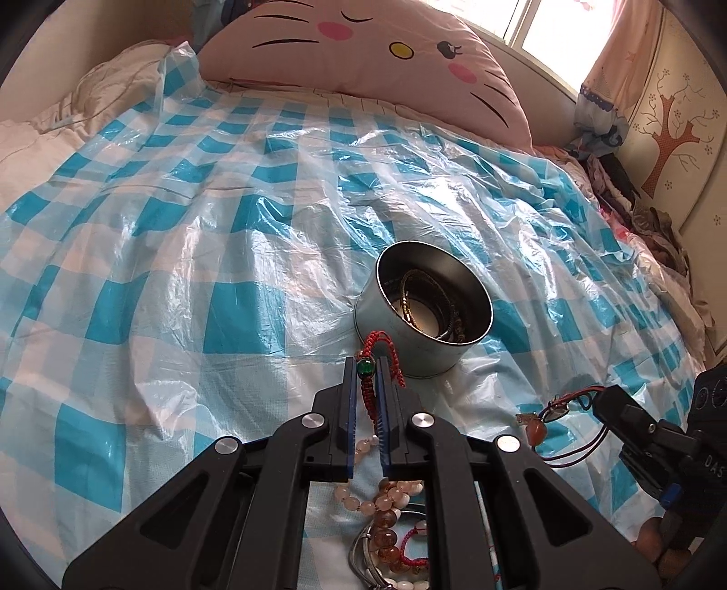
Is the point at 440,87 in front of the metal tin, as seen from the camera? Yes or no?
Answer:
No.
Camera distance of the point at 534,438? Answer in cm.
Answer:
14.8 centimetres.
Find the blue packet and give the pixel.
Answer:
No blue packet in this image.
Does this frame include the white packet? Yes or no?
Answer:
No.
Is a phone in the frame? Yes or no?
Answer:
No.
